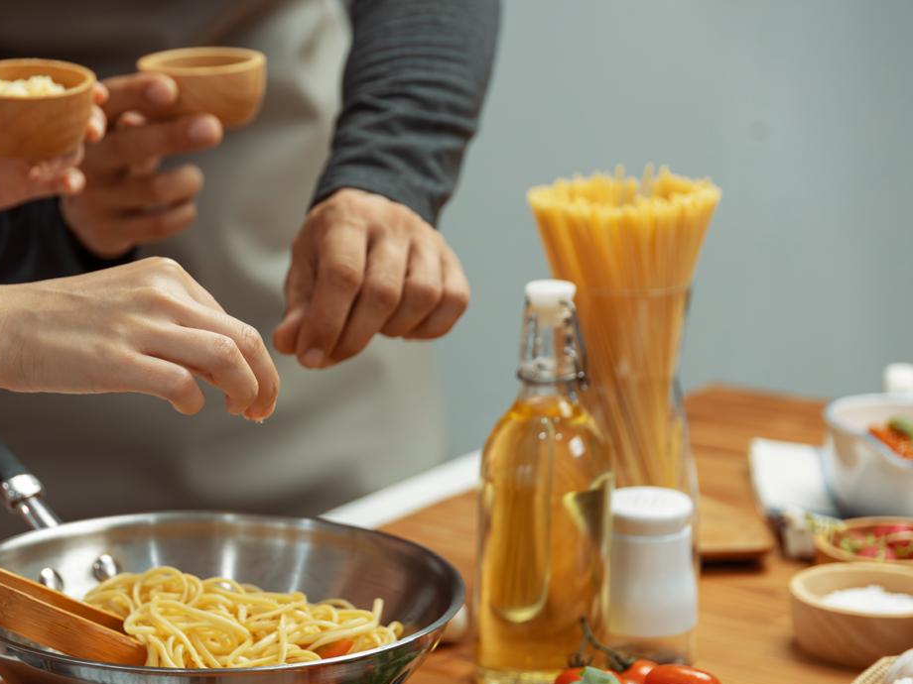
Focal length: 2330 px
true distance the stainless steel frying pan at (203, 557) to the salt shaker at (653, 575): 0.28 m.
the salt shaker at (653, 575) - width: 0.05 m.
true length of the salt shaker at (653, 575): 0.11 m.
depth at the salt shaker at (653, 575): 1.43 m.
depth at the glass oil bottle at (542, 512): 1.39 m.
